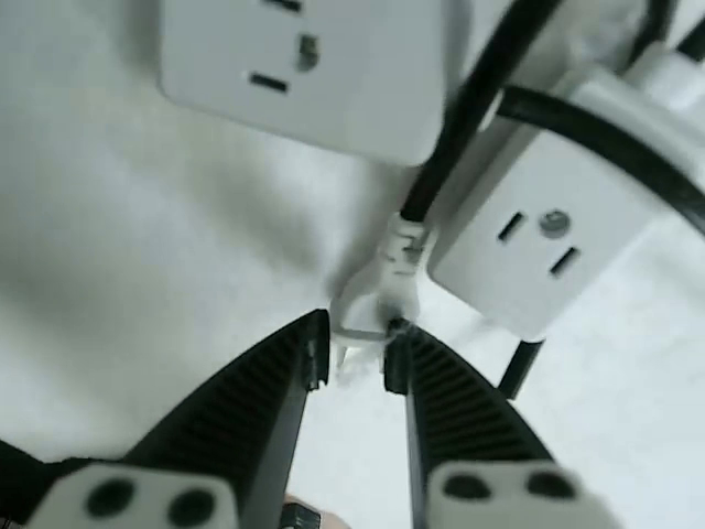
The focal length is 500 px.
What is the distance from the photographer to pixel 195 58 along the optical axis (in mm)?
100

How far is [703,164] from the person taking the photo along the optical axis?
0.093 m

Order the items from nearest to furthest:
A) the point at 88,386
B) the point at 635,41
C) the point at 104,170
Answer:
the point at 635,41, the point at 104,170, the point at 88,386

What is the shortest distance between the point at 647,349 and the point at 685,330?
1.1cm

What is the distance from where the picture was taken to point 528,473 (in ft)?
0.252

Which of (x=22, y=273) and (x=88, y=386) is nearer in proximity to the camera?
(x=22, y=273)

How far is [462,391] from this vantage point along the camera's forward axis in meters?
0.101

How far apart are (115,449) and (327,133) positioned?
14.2 centimetres

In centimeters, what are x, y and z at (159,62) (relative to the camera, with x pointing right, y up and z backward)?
(-3.8, 3.9, -10.2)

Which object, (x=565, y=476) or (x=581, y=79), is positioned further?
(x=581, y=79)

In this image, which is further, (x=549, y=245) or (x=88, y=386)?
(x=88, y=386)

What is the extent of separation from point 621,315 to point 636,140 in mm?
52

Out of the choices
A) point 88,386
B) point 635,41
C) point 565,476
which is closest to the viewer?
point 565,476

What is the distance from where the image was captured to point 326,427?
0.546 ft

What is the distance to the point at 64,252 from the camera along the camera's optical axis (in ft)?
0.438

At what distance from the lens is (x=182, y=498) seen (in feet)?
0.237

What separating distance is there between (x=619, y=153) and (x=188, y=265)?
0.103 m

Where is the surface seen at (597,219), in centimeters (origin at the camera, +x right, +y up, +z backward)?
(5.2, 0.8, -10.3)

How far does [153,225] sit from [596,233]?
10.3 cm

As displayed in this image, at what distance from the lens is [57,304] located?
14.3cm

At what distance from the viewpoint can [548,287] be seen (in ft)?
0.367

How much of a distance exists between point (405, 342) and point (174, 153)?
0.228 feet

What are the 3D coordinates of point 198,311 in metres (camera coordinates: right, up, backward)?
(-0.041, -0.015, -0.141)
